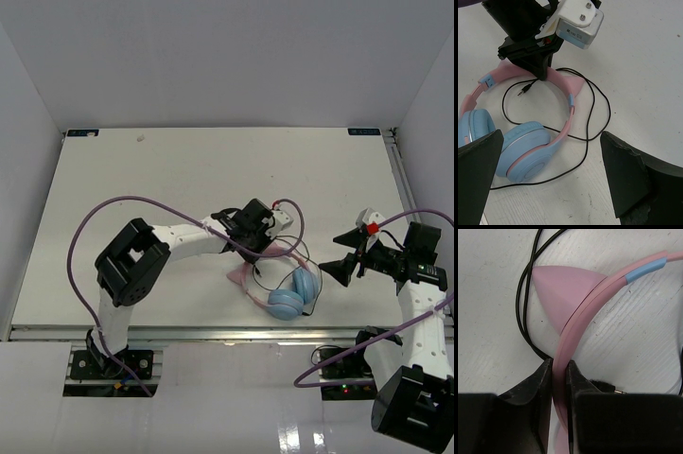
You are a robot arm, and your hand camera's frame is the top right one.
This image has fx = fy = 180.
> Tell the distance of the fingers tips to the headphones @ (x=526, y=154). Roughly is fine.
Around 4 in to the headphones @ (x=526, y=154).
